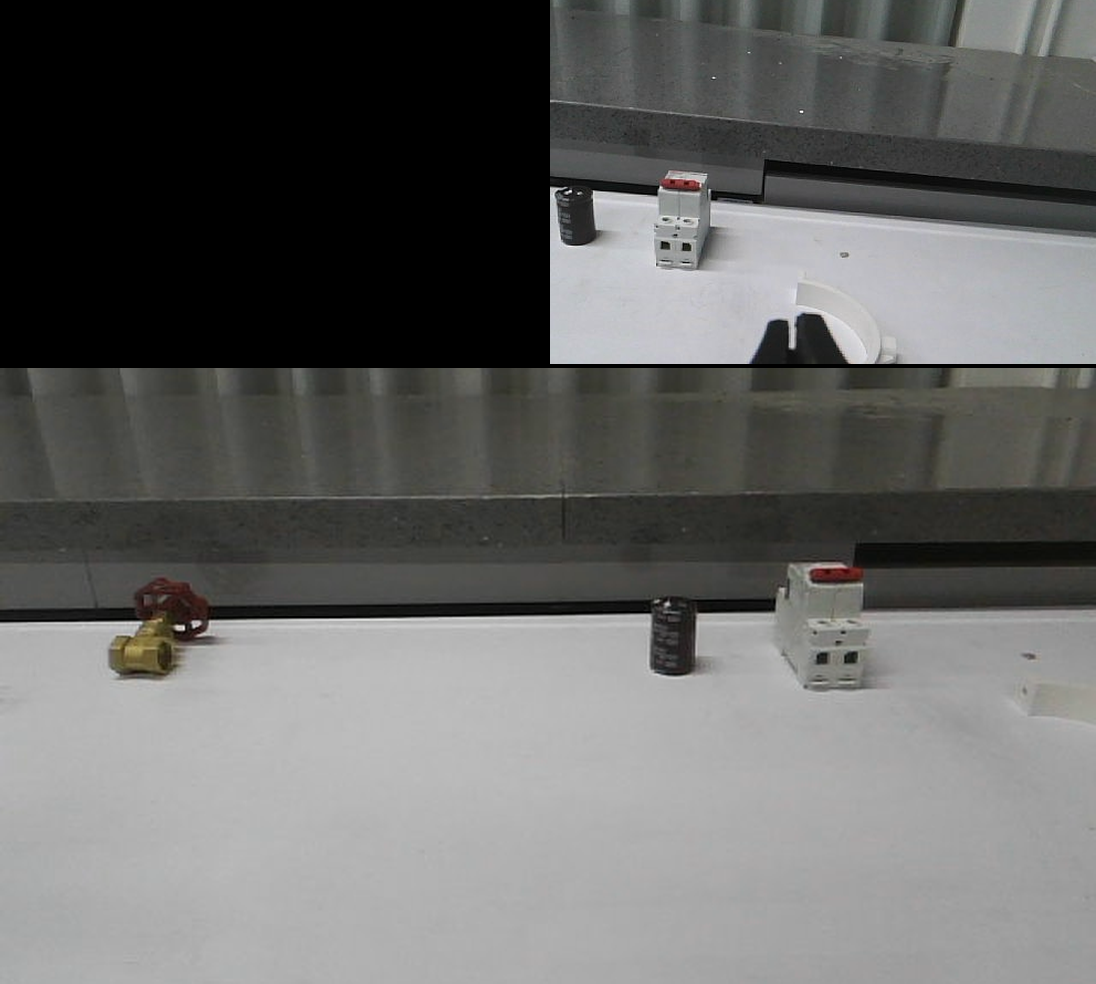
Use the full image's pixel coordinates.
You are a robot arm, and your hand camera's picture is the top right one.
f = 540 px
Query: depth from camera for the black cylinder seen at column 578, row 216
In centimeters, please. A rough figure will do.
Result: Around 47 cm.
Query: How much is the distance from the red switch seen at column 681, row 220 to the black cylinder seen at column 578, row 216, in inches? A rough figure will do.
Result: Roughly 4 in in a straight line.
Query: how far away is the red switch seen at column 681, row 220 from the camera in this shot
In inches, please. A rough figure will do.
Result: The camera is 18 in from the red switch seen at column 681, row 220.
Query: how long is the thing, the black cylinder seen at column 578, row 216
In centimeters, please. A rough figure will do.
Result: 5 cm or so.
